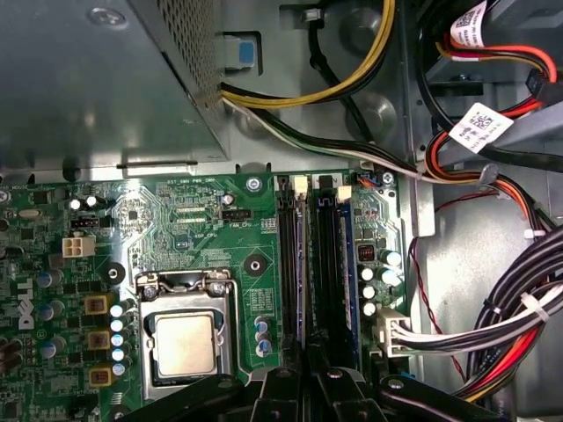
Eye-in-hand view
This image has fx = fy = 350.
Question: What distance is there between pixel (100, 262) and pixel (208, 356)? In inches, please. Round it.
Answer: ~3 in

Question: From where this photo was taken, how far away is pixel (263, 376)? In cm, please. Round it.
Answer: Somewhere near 11 cm.

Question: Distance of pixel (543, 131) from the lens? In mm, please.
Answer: Roughly 105 mm.

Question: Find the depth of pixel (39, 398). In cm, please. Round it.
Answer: It's about 18 cm away.

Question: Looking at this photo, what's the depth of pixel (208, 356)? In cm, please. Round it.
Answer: I'd say 18 cm.

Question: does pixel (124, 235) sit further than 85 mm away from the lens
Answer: Yes.

